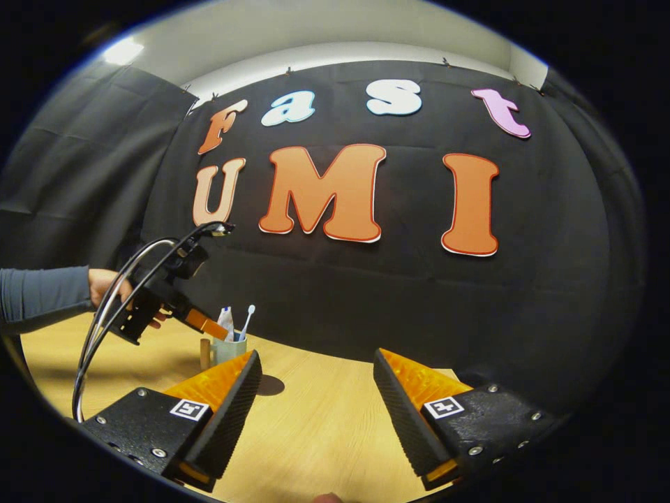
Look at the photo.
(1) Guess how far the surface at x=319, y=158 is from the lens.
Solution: roughly 23.0 in
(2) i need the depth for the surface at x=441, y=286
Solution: roughly 19.7 in
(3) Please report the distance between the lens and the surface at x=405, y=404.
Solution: roughly 3.0 in
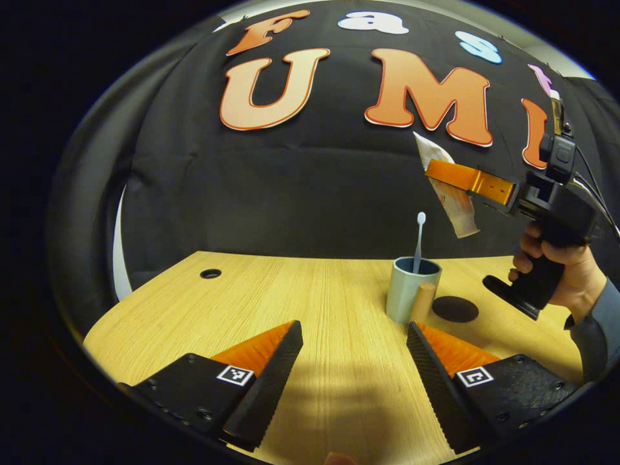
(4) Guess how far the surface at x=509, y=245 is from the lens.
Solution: roughly 19.1 in
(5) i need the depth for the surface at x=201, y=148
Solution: roughly 18.6 in
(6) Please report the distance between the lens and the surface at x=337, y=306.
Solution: roughly 13.7 in
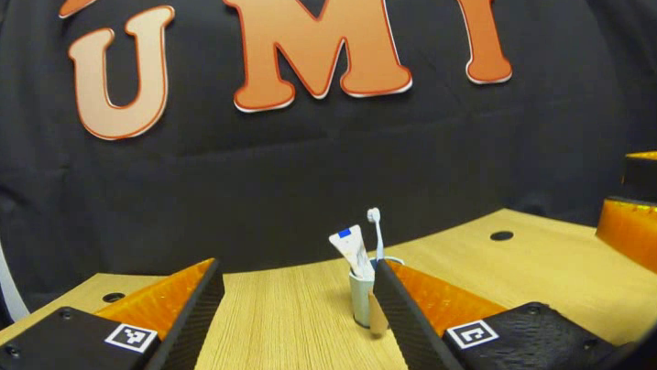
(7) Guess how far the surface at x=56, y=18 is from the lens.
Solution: roughly 13.8 in
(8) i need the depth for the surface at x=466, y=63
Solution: roughly 22.2 in
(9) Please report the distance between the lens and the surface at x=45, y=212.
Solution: roughly 18.8 in
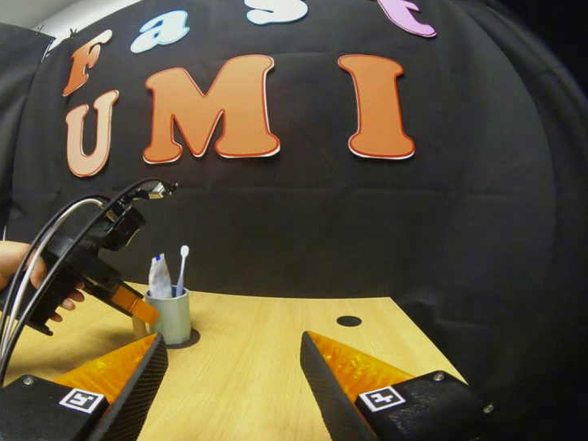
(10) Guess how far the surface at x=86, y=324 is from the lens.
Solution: roughly 13.7 in
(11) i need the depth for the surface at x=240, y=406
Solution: roughly 9.3 in
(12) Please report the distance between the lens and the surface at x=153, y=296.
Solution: roughly 14.3 in
